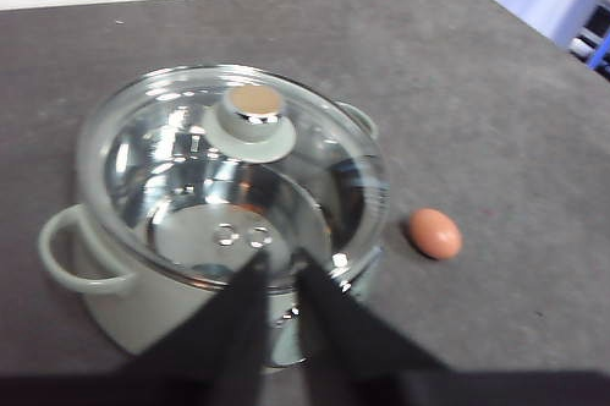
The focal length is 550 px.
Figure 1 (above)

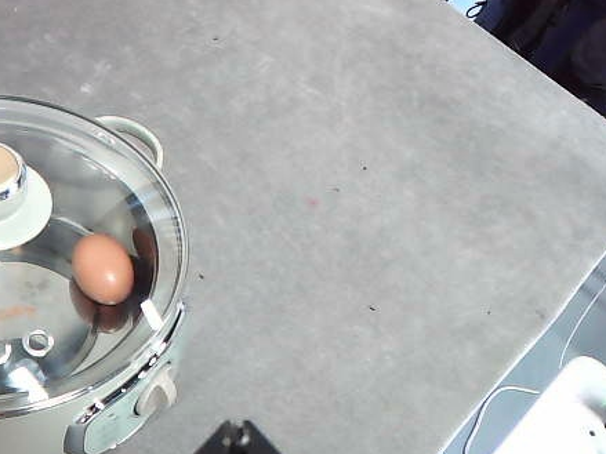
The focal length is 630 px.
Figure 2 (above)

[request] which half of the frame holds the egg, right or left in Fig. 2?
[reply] Left.
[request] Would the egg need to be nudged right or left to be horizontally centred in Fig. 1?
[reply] Left.
